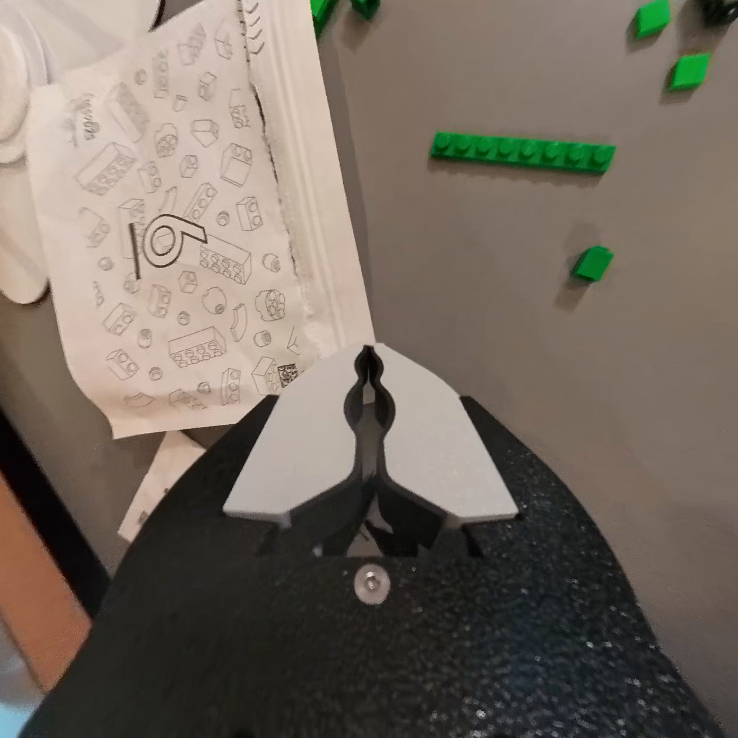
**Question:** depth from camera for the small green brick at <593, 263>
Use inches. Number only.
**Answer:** 4.4

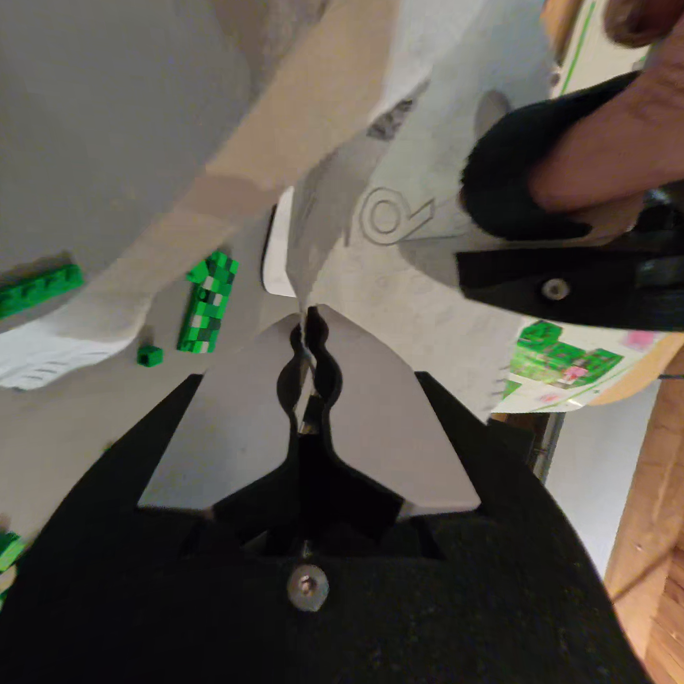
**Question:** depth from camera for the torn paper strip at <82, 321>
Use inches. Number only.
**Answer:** 5.4

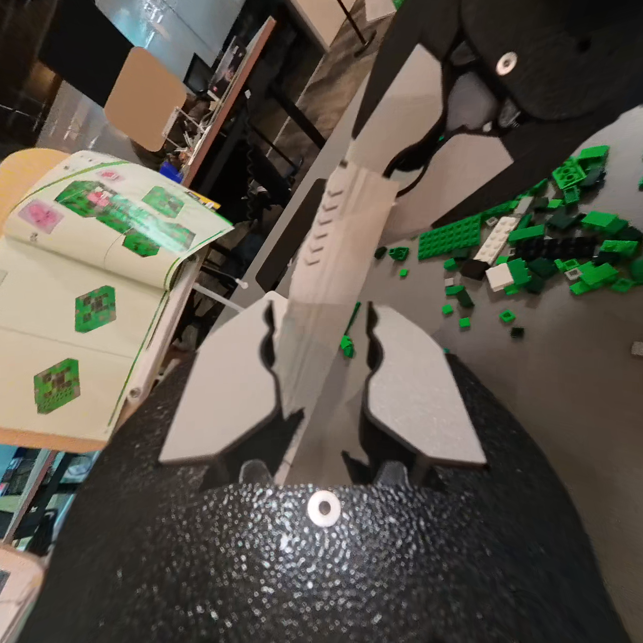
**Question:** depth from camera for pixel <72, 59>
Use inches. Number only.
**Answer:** 40.2

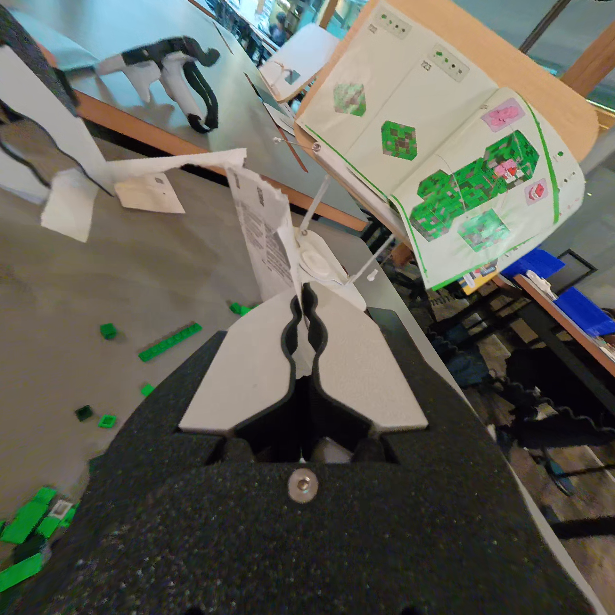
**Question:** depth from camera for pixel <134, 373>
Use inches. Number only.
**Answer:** 8.6

